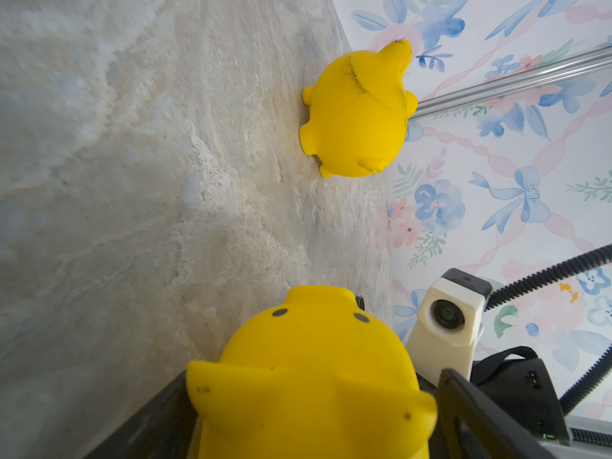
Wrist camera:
Which is nearest the camera out of the spot at pixel (74, 279) and the spot at pixel (557, 28)?
Answer:
the spot at pixel (74, 279)
Which is nearest the camera out of the spot at pixel (609, 238) and the spot at pixel (498, 88)?
Answer:
the spot at pixel (609, 238)
Which is nearest the camera out of the spot at pixel (210, 160) and the spot at pixel (368, 88)?
Answer:
the spot at pixel (210, 160)
How much is the distance from the spot at pixel (74, 279) to the spot at pixel (210, 160)? Give it in m.
Answer:
0.082 m
What's the range from the camera to the spot at pixel (369, 81)? Give it in m.
Answer:
0.226 m
